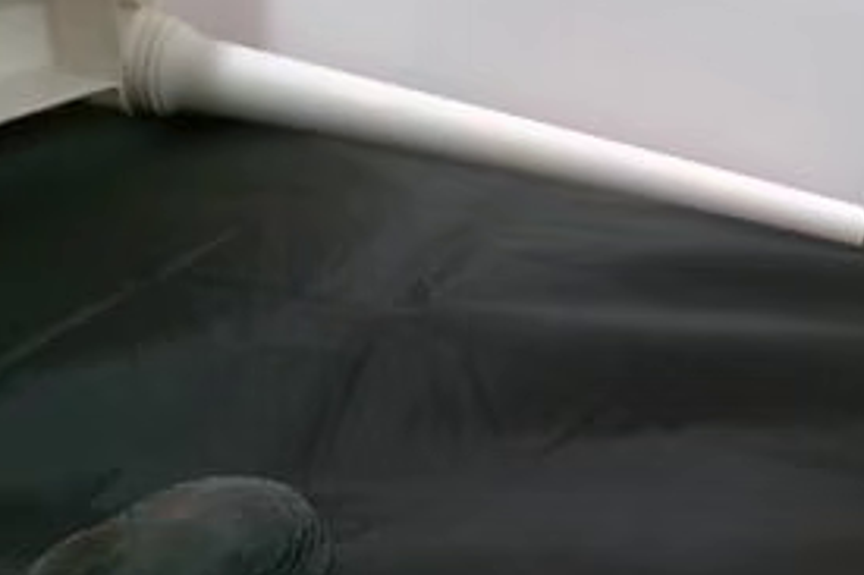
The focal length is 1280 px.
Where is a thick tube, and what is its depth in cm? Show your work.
Pixel: (177, 70)
Endpoints: (126, 58), (753, 176)
Size in pixels = sqrt((753 - 126)^2 + (176 - 58)^2) = 638 px
Physical size: about 30.8 cm
Distance from the camera = focal length * physical size / size in pixels = 1280 * 30.8 / 638 = 61.8 cm
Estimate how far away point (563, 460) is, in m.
0.332
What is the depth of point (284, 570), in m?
0.087
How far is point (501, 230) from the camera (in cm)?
54.7
